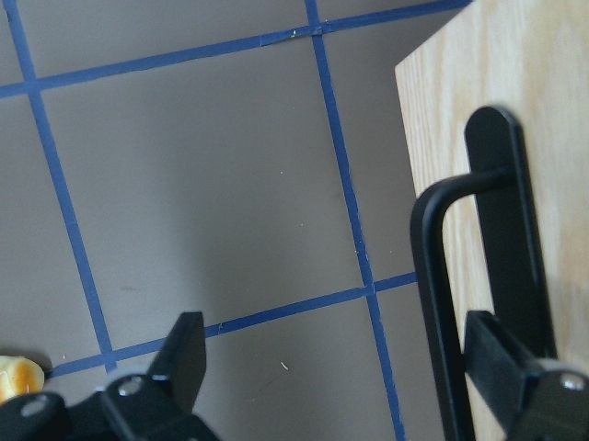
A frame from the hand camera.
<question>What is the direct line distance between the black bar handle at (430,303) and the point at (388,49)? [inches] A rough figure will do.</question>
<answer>11</answer>
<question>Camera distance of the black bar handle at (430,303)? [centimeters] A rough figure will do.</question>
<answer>14</answer>
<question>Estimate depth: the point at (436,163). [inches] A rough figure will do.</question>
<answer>9</answer>
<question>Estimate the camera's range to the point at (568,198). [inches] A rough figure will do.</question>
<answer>6</answer>
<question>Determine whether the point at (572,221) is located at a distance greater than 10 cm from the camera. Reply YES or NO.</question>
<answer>YES.</answer>
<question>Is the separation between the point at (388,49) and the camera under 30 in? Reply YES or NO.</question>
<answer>YES.</answer>
